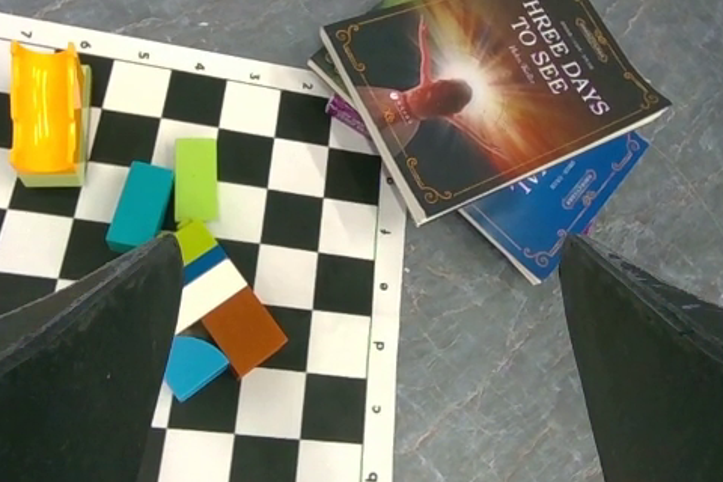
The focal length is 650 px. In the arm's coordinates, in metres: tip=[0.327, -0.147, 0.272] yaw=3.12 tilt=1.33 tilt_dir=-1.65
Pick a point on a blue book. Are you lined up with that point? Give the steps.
Blue book: pixel (526, 217)
Going straight down, the gripper lands at: (273, 387)
Offset right in the image ≈ 0.154 m
Offset up in the image ≈ 0.106 m
Image right, in the arm's axes = (cos(yaw), sin(yaw)) = (cos(3.12), sin(3.12)) = (-1.000, 0.022)
Image up, in the arm's axes = (-sin(yaw), cos(yaw)) = (-0.022, -1.000)
Move = offset right × image right + offset up × image up = 0.154 × (-1.000, 0.022) + 0.106 × (-0.022, -1.000) = (-0.156, -0.103) m
Goal = tip + move = (0.327, -0.147) + (-0.156, -0.103) = (0.171, -0.250) m
Length of the move = √((-0.156)² + (-0.103)²) = 0.187 m
Lined up (within 0.02 m)? 0.187 ≥ 0.02, so no
